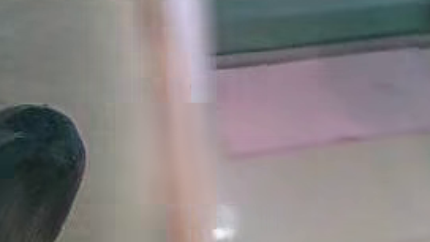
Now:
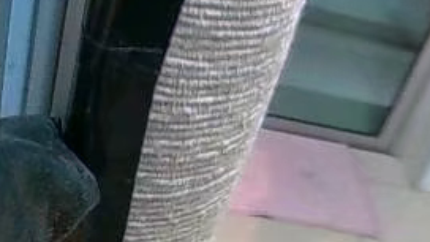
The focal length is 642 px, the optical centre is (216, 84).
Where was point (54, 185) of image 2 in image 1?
on the gripper
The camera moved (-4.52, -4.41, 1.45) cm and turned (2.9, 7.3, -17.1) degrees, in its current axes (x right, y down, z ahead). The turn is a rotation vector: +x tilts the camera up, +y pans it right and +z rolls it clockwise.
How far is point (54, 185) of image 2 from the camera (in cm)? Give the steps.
In image 1: it moves with the camera, so can't triangulate
Depth by eye ≈ 9.0 cm
